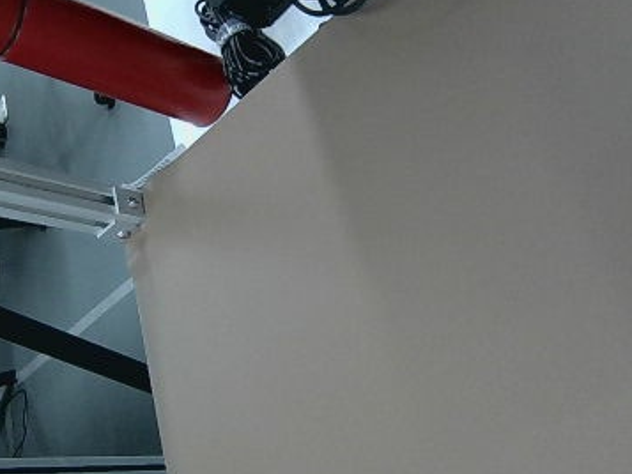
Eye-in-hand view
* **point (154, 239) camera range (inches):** 27.5
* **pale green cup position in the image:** pale green cup not found
